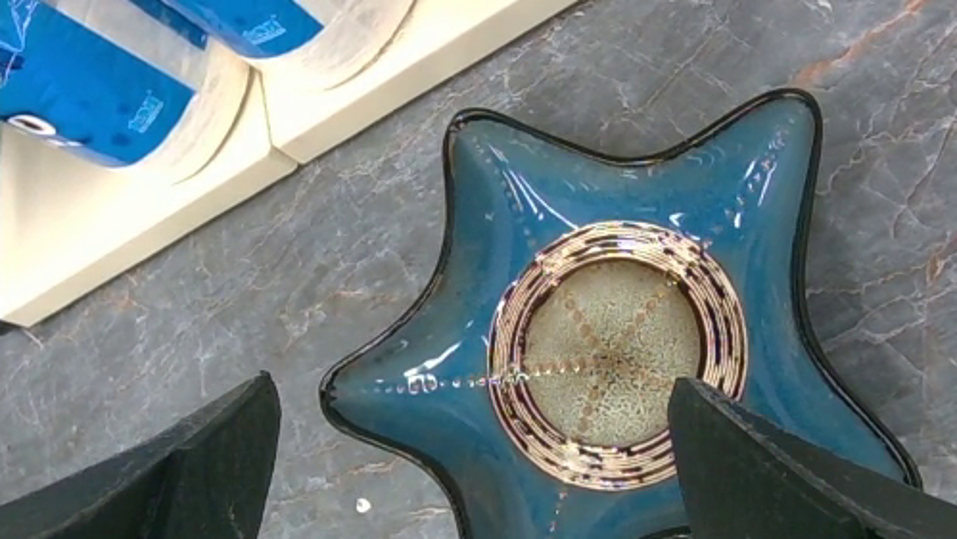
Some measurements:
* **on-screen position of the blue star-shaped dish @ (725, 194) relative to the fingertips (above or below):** above
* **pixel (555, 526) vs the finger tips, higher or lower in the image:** lower
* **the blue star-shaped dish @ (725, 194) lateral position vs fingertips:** 9 cm right
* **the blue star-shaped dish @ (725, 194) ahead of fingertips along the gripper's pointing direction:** 12 cm
